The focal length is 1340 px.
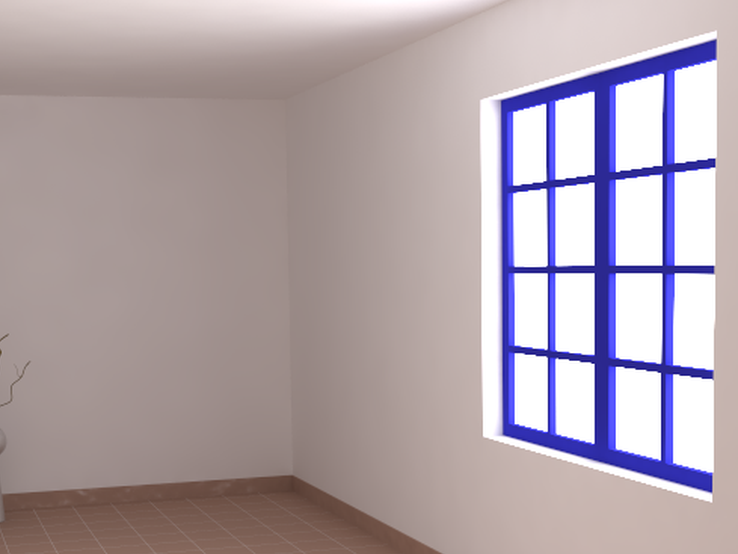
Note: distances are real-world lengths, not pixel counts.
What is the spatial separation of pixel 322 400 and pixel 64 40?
2.81m

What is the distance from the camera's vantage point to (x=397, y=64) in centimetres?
668

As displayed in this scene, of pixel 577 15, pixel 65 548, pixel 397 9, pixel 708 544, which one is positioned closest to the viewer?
pixel 708 544

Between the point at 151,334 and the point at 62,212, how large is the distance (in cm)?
92

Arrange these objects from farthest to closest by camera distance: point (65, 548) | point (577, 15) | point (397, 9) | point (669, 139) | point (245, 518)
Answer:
1. point (245, 518)
2. point (65, 548)
3. point (397, 9)
4. point (577, 15)
5. point (669, 139)

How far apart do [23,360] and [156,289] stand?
925 millimetres

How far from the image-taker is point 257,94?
27.1 ft

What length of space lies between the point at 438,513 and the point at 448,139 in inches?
68.3

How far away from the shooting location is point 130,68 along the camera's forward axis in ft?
23.2

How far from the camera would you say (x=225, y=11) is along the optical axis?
5542mm

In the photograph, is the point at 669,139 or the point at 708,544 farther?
the point at 669,139

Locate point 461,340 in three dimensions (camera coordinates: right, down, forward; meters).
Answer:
(0.41, 0.28, 5.98)

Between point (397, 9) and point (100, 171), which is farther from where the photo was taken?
point (100, 171)

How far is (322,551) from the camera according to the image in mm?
6735

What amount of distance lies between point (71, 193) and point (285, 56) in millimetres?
2019

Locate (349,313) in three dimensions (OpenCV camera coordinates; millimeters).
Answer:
(-111, 203, 7453)

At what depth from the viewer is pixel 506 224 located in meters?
5.76

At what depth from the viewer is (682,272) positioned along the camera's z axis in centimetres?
448

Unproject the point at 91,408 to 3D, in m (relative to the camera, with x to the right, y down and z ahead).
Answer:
(-1.72, 0.81, 8.17)

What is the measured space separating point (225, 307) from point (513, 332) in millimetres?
3104

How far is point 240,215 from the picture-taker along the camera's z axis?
8.48 m

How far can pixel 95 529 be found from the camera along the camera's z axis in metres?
7.38

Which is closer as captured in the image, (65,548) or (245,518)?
(65,548)
